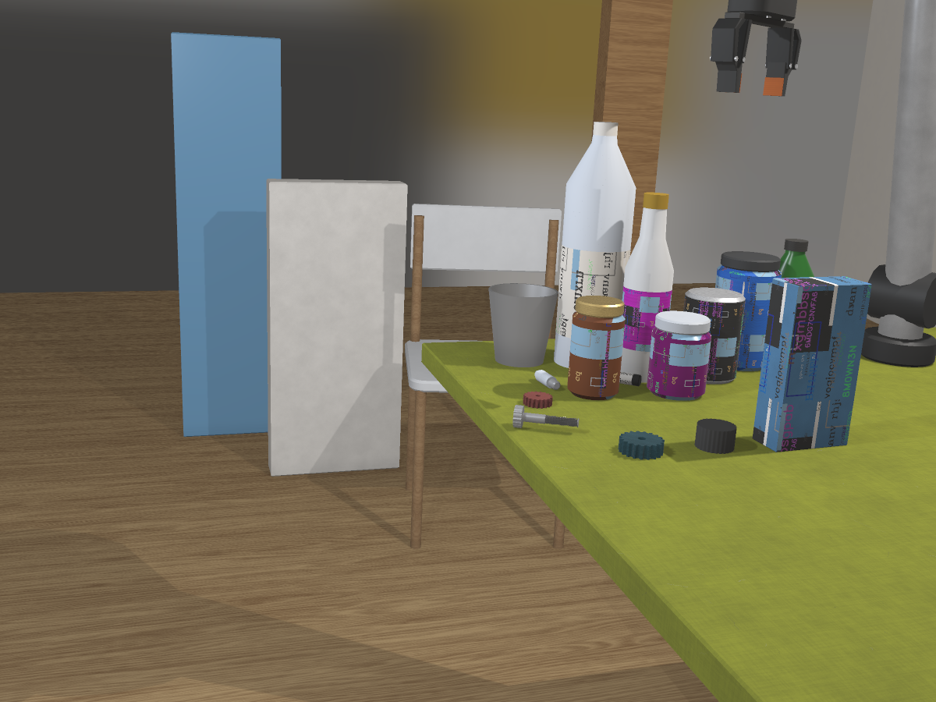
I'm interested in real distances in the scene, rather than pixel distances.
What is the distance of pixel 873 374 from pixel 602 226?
1.410ft

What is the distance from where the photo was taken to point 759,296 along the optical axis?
4.196 ft

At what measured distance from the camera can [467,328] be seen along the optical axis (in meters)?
4.940

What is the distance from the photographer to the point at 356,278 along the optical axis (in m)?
2.926

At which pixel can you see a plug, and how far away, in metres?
(547, 379), 1.192 metres

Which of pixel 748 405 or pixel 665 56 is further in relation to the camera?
pixel 665 56

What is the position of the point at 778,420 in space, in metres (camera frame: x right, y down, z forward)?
(0.316, 0.071, 1.010)

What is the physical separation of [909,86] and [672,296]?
474.6 cm

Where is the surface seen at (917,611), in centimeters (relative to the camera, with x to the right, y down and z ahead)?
(32.3, 18.7, 71.3)

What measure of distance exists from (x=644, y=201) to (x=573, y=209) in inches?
3.53

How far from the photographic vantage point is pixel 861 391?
4.088 feet

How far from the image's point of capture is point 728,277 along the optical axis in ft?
4.227

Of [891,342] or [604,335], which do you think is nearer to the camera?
[604,335]

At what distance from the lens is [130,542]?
8.390 feet

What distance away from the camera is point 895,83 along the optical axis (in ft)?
17.527

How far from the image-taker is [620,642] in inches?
86.70

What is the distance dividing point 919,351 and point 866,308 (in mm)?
415

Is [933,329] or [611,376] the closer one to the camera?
[611,376]

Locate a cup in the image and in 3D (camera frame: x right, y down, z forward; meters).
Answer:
[521,322], at (0.068, -0.036, 1.256)
